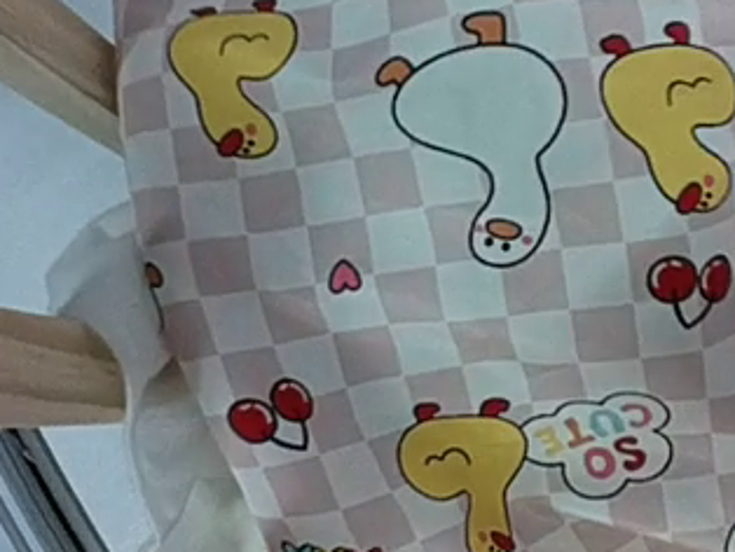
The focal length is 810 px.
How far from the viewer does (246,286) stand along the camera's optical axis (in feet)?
0.699

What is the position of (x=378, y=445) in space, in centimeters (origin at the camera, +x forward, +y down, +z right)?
(21.8, 4.6, 0.2)

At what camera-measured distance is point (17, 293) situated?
46.5 centimetres

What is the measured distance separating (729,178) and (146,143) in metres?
0.155

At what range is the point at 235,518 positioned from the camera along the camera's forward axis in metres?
0.214

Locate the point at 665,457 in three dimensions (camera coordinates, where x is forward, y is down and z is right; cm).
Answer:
(20.8, 5.2, 8.1)

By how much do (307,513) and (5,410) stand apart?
8.8 cm

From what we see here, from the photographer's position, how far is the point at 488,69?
0.636ft

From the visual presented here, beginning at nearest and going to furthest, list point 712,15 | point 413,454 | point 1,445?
1. point 712,15
2. point 413,454
3. point 1,445

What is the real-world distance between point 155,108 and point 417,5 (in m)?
0.077

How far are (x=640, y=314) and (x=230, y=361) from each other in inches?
4.24

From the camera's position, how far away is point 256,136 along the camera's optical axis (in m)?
0.211

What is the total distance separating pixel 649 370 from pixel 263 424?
0.338ft

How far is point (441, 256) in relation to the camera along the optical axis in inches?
8.11

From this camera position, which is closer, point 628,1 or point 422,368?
point 628,1

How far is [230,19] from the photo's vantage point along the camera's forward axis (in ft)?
0.706

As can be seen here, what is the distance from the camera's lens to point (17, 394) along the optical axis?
0.532 feet

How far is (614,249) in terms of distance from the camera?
19.4 centimetres

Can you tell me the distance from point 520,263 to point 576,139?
3.5 cm

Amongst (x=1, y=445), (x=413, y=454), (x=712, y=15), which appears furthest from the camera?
(x=1, y=445)

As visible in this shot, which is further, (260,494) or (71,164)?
(71,164)

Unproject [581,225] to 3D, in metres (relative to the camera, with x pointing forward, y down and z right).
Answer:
(0.195, -0.012, 0.053)
